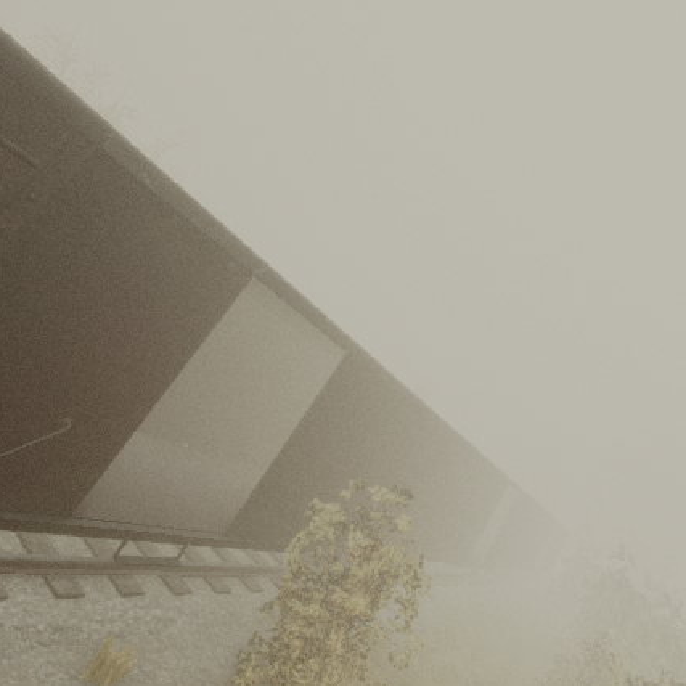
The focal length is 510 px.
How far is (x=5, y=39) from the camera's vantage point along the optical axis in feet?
13.4

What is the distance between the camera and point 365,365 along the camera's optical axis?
922cm

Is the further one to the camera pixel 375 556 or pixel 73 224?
pixel 375 556

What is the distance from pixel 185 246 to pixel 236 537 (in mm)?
5180

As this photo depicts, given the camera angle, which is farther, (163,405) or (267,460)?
(267,460)

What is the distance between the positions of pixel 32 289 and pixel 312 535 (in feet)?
17.4

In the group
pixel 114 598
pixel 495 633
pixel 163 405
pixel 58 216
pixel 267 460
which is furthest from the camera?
pixel 495 633

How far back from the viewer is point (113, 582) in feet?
27.6

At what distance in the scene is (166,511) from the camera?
8.22m

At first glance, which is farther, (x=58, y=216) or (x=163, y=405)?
(x=163, y=405)

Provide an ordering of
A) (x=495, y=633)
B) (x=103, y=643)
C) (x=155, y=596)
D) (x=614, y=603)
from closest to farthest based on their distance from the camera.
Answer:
(x=103, y=643)
(x=155, y=596)
(x=614, y=603)
(x=495, y=633)

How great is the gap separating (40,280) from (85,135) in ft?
4.48

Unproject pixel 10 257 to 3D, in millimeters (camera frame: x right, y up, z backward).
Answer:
(-2799, 765, -4720)

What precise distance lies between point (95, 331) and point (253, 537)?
5084 millimetres

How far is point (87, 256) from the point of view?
203 inches

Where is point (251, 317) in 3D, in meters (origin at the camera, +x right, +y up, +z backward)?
(-1.95, 0.63, -11.67)

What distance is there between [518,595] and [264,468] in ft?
81.6

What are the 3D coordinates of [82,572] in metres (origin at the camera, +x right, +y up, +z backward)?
(-3.52, -3.09, -8.09)

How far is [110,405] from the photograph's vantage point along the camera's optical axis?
20.1 ft
